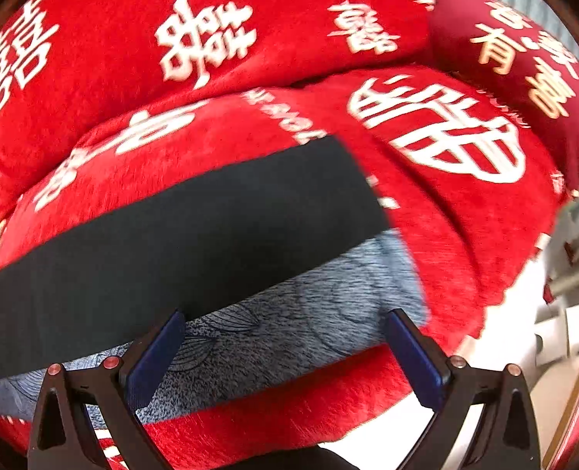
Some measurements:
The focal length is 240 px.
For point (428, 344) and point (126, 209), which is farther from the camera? Point (126, 209).
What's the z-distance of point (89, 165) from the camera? 9.9 inches.
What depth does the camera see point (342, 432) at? 4.9 inches.
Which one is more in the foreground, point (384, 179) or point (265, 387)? Point (265, 387).
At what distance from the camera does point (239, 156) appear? 8.3 inches.
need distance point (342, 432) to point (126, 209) 9.0 inches.
